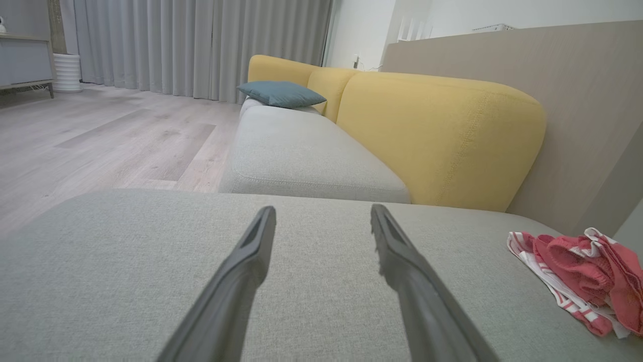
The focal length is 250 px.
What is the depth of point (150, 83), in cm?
309.8
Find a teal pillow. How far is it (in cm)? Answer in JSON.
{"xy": [284, 94], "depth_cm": 163.6}
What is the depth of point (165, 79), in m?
3.112
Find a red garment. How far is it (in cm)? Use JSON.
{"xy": [593, 263], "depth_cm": 31.5}
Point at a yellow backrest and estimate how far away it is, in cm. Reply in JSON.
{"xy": [452, 129], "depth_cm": 68.3}
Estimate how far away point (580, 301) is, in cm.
31.6
